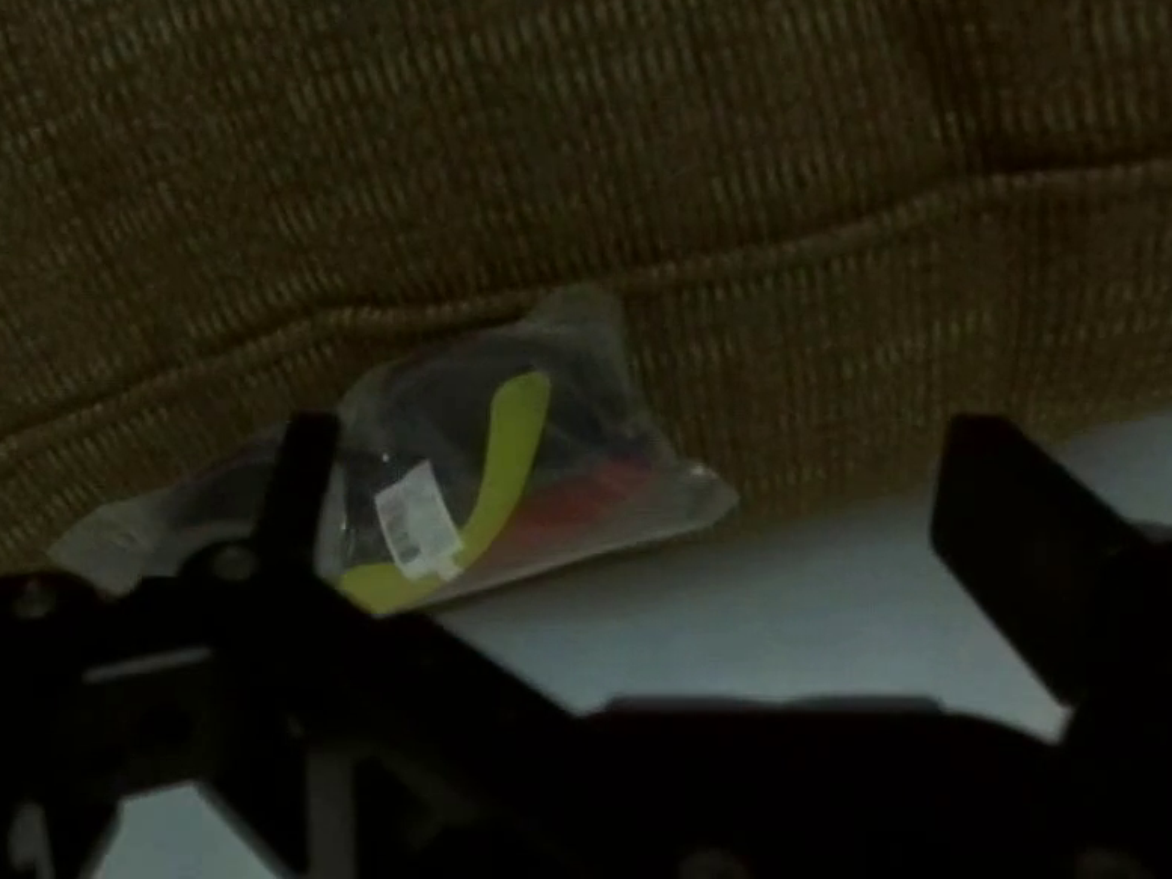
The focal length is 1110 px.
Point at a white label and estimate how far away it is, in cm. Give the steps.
Pixel: (415, 519)
Edge pixels: (398, 480), (438, 575)
Size in pixels = √((438 - 398)² + (575 - 480)²) = 103 px
Actual size ≈ 2.3 cm
Distance = focal length · actual size / size in pixels = 1110 · 2.3 / 103 = 24.8 cm
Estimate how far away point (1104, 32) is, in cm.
20.6
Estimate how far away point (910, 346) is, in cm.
24.7
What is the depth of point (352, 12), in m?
0.221
